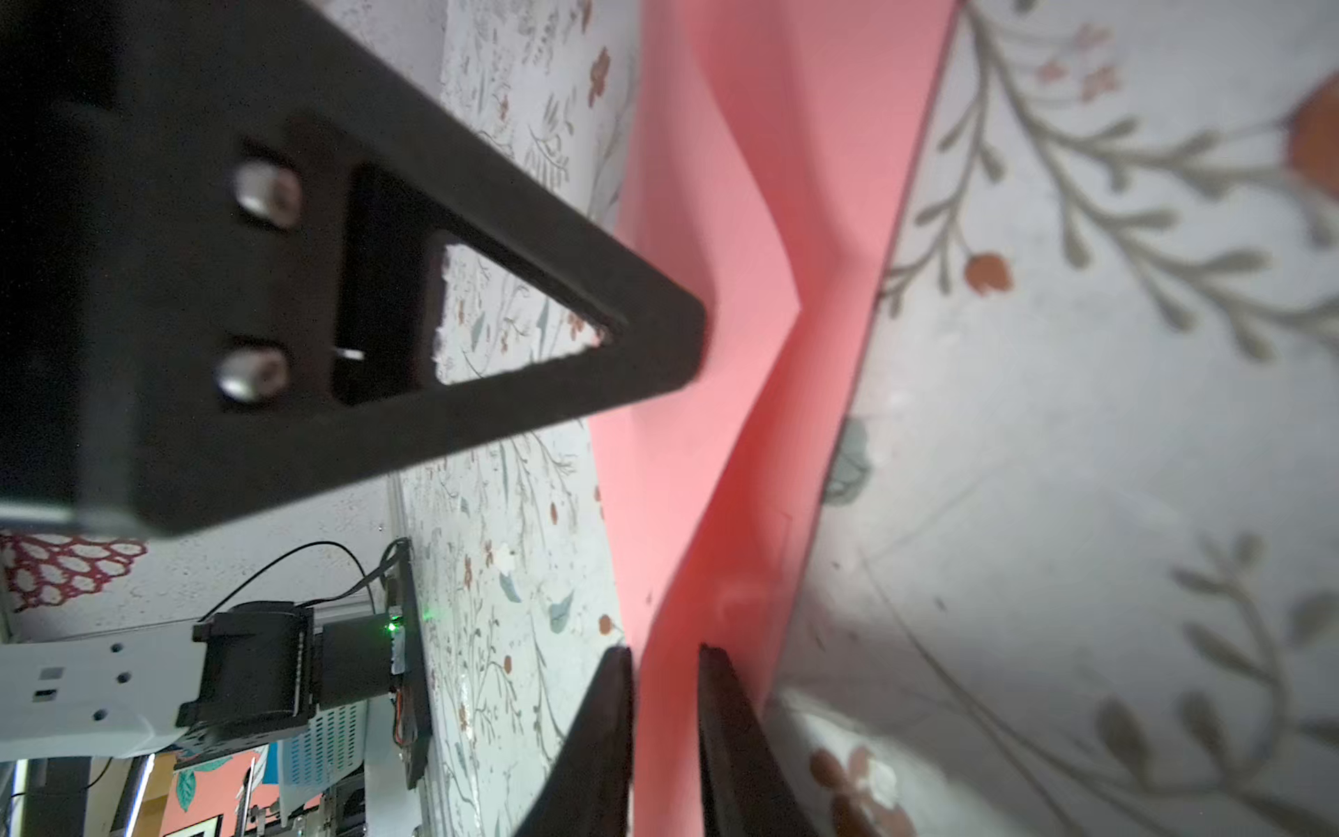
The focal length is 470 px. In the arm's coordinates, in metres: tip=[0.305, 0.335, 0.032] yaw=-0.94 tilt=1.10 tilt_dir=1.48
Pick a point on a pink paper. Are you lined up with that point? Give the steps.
Pink paper: at (783, 102)
Where the gripper would land, going straight down: (688, 667)
Gap right in the picture ≈ 0.031 m
Gap up in the picture ≈ 0.104 m
Picture right, in the arm's axes = (cos(yaw), sin(yaw)) = (cos(-0.94), sin(-0.94)) = (0.590, -0.808)
Picture up, in the arm's axes = (-sin(yaw), cos(yaw)) = (0.808, 0.590)
Move = gap right × picture right + gap up × picture up = 0.031 × (0.590, -0.808) + 0.104 × (0.808, 0.590) = (0.102, 0.036) m
New position = tip + move = (0.305, 0.335) + (0.102, 0.036) = (0.407, 0.371) m
Length of the move = √(0.102² + 0.036²) = 0.108 m
Lined up (within 0.02 m)? 0.108 ≥ 0.02, so no
